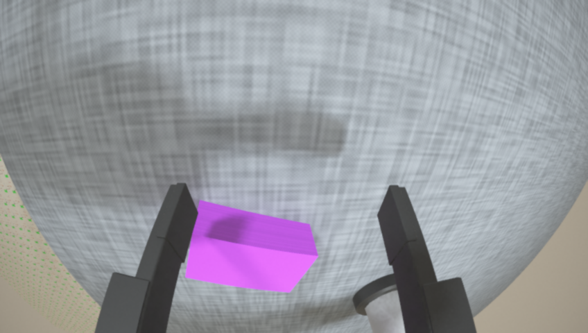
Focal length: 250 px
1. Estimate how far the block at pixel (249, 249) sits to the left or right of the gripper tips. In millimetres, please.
Left 27 mm
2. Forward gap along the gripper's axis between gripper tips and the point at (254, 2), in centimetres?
Approx. 5.7 cm
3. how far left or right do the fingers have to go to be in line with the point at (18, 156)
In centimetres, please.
Left 24.2 cm
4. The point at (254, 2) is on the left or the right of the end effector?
Left
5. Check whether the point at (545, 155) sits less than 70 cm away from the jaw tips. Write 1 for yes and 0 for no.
1
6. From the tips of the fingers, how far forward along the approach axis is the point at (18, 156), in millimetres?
Approx. 13 mm
